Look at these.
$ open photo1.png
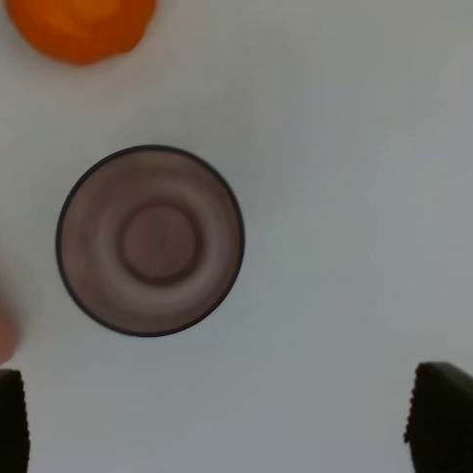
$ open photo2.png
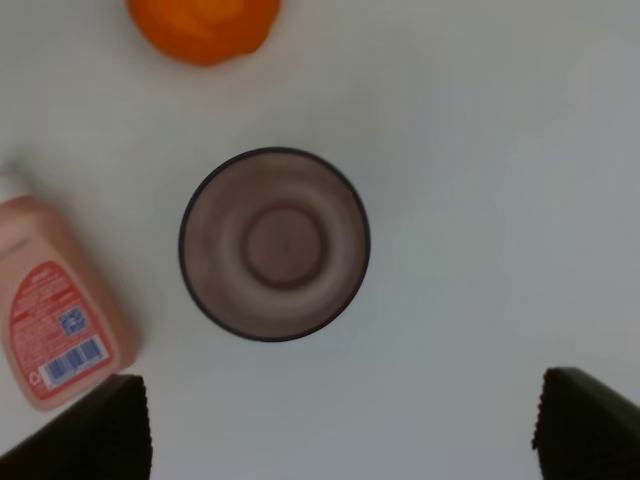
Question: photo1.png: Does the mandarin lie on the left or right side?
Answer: Left.

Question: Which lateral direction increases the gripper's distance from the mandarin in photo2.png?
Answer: Right.

